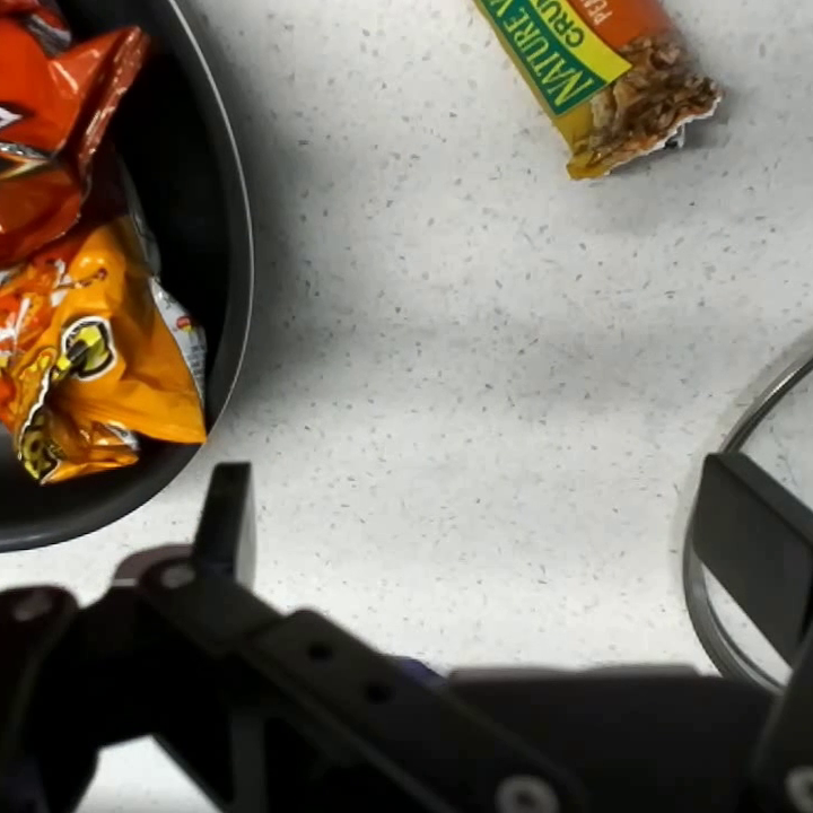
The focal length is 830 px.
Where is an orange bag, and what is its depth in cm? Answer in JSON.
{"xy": [122, 351], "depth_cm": 26.8}
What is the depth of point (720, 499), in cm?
15.2
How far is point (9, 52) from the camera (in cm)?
24.3
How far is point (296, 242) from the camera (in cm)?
31.3
